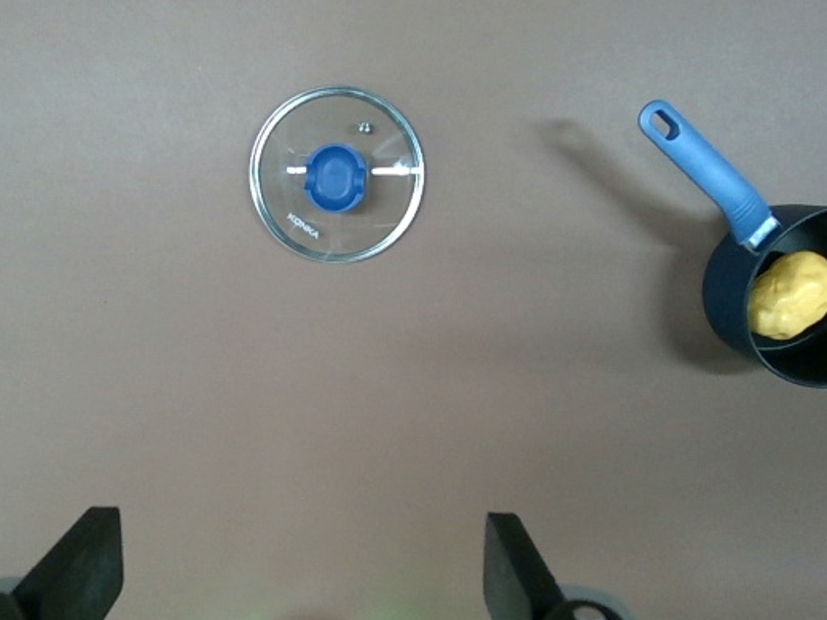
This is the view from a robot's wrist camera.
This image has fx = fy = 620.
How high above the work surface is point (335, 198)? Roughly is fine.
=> ~6 centimetres.
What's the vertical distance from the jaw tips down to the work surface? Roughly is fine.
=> ~49 centimetres.
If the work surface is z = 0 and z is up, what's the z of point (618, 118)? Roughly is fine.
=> ~0 centimetres.
